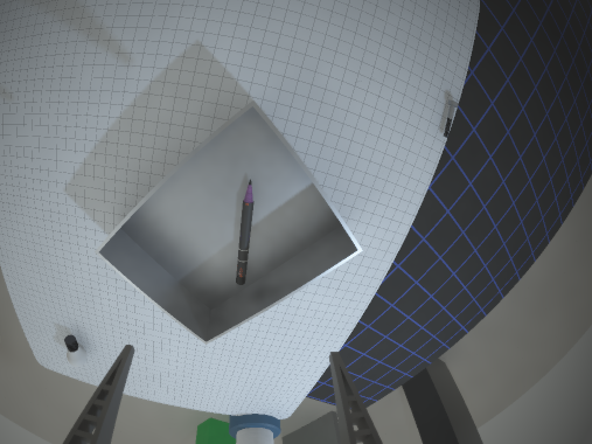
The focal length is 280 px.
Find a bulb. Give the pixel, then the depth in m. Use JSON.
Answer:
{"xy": [75, 352], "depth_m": 0.243}

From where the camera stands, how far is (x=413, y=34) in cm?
18.3

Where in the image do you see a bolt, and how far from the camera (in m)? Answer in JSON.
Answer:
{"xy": [450, 117], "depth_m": 0.209}

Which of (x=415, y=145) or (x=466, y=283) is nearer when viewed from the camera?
(x=415, y=145)

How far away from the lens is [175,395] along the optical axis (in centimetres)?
32.8

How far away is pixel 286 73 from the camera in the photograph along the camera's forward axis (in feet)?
0.612

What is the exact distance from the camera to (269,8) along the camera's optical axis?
16.4 centimetres

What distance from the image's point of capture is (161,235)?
22.0 cm

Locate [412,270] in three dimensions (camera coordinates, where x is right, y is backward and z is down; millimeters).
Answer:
(127, -280, 48)

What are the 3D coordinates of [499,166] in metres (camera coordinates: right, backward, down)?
(0.219, -0.243, -0.065)

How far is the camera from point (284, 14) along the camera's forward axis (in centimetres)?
16.7

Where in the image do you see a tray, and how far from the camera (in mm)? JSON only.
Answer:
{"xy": [206, 230], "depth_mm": 225}

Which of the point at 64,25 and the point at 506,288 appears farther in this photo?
the point at 506,288

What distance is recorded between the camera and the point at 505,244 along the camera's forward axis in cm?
28.9

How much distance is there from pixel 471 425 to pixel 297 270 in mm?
1587

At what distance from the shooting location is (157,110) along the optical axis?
181 millimetres

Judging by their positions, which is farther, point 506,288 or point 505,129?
point 506,288

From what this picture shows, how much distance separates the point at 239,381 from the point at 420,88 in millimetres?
389

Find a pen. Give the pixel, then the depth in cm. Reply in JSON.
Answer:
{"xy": [244, 235], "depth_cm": 22.3}

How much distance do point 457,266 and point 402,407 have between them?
2.032m

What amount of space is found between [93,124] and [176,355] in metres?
0.274
